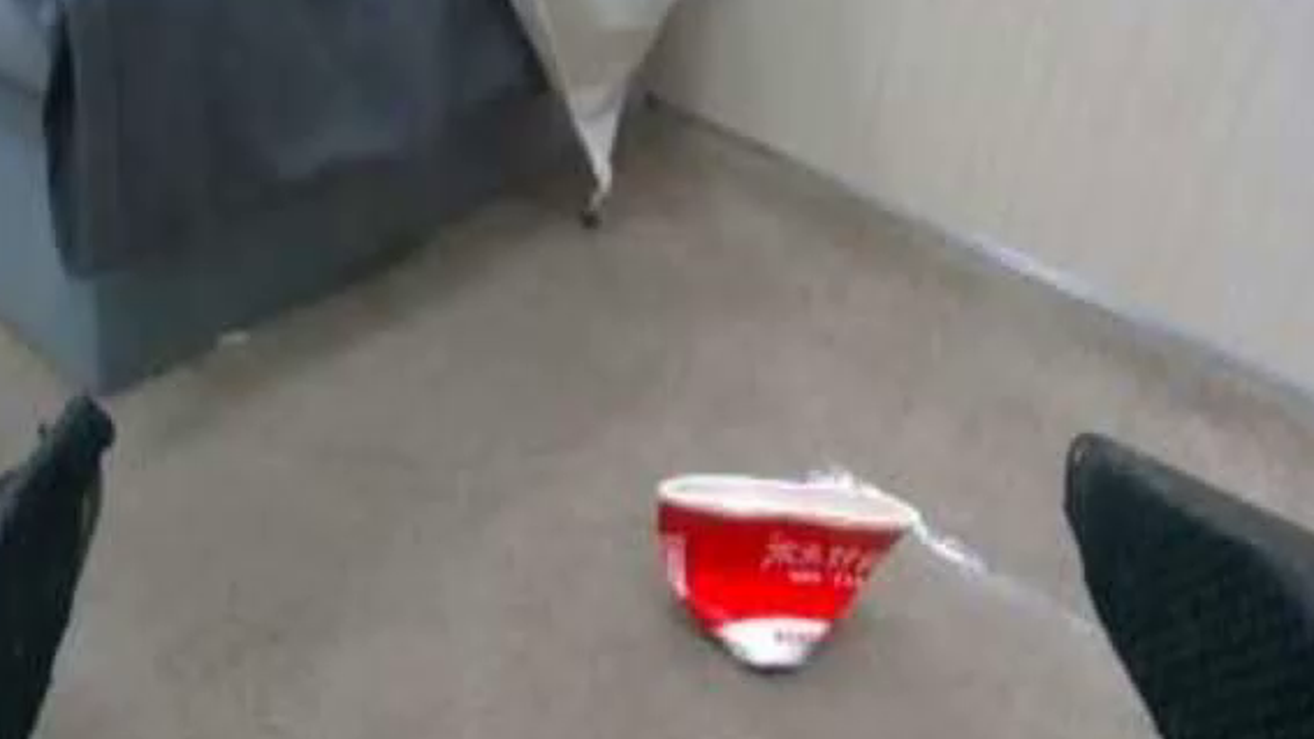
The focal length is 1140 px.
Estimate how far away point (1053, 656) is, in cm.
75.2
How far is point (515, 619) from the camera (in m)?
0.719
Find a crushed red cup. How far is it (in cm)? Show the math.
Position in the image: (775, 559)
Edge pixels: (666, 573), (872, 573)
Span in pixels = 872 - 666 = 206 px
Real span ≈ 13.1 cm
Depth = focal length · real span / span in pixels = 1140 · 13.1 / 206 = 72.5 cm
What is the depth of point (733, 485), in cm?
68.0
